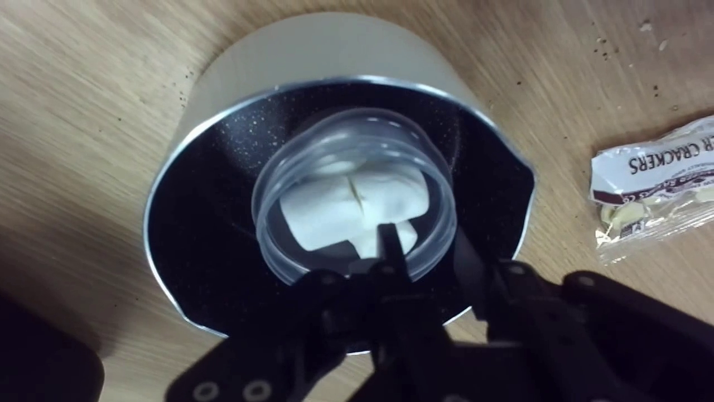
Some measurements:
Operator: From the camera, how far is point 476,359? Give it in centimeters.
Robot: Looks like 8.9 cm.
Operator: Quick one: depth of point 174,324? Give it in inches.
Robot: Looks like 12.9 in.
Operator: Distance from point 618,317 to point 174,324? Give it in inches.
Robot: I'd say 12.3 in.
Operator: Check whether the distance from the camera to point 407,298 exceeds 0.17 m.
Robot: No.
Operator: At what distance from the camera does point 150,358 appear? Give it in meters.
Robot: 0.352 m from the camera.
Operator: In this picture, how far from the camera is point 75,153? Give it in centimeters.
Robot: It's 22.1 cm away.
